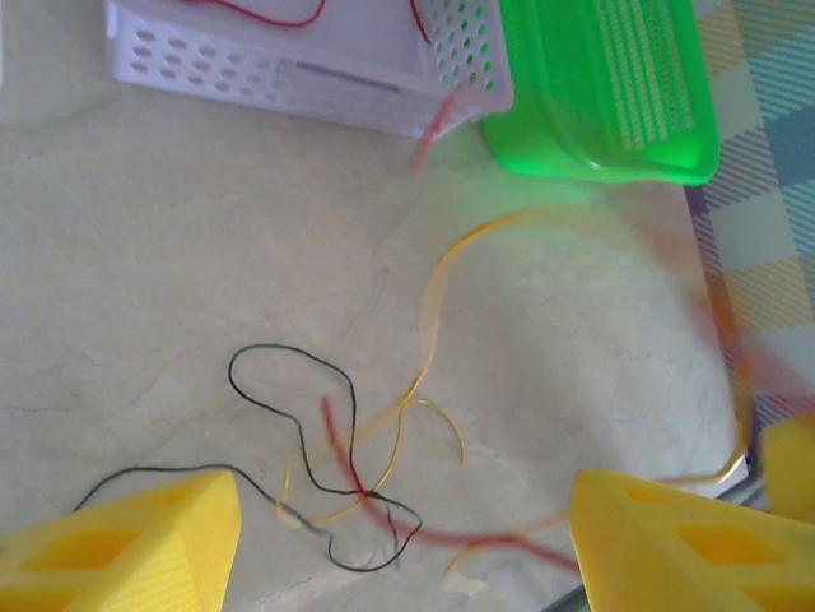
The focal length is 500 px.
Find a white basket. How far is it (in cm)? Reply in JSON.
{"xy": [361, 66], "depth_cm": 28.2}
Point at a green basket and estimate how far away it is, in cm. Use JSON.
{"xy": [613, 107], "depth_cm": 55.1}
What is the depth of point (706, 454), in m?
0.56
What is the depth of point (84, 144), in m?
0.27
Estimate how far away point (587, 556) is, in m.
0.09
